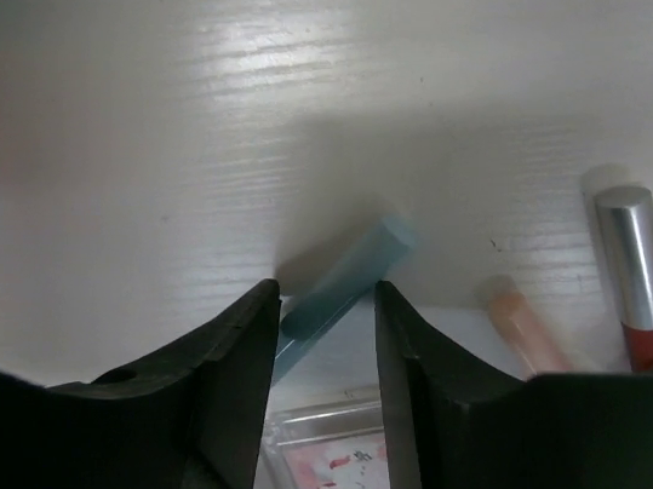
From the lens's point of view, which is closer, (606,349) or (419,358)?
(419,358)

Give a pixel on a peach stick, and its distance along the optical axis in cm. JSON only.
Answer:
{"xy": [517, 317], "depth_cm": 14.7}

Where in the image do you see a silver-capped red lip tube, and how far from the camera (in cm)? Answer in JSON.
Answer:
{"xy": [634, 265], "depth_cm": 12.7}

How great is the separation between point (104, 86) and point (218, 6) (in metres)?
0.040

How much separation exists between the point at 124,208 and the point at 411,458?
11.7 cm

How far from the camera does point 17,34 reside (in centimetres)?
13.1

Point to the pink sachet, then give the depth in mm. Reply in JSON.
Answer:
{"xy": [339, 459], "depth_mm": 176}

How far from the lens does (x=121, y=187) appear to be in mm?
146

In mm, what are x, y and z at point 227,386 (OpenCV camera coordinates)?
(-18, 26, 88)

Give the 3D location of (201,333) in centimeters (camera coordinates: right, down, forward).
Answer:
(-2.6, 1.8, 10.0)

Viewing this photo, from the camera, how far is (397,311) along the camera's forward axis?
0.113m

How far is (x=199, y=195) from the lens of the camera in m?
0.144

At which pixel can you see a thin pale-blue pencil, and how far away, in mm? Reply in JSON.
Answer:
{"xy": [351, 271], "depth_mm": 145}

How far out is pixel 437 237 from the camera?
0.140 metres

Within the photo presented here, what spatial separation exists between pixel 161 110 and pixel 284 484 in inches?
5.30

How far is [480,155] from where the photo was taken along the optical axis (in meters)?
0.129

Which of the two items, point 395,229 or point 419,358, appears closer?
point 419,358

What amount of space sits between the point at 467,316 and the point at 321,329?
0.046 meters

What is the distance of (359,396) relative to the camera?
16.6 cm

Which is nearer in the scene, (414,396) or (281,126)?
(414,396)

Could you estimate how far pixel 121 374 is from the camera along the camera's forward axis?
0.078 meters
